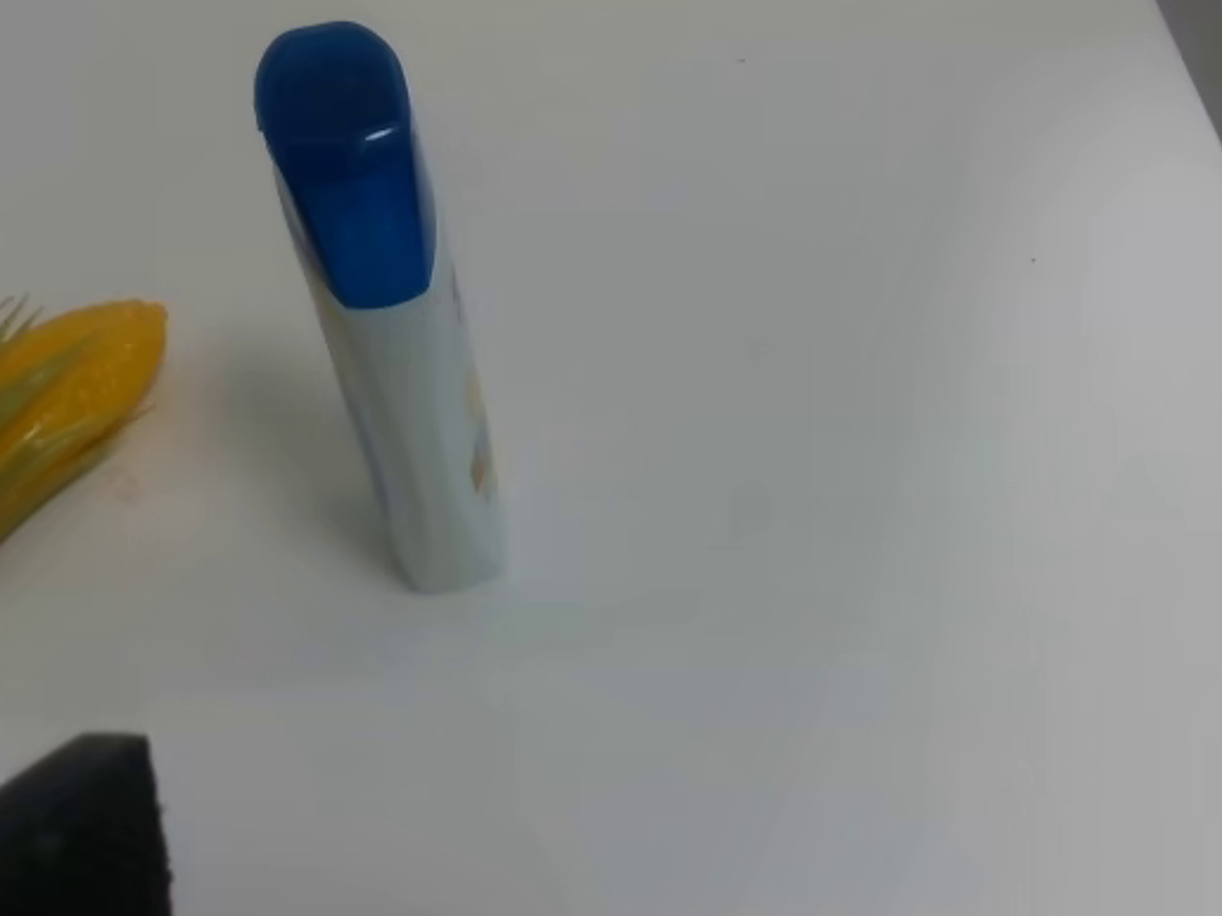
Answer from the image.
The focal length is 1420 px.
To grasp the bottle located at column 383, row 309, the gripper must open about 3.2 cm.
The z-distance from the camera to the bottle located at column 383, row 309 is 32.2 cm.
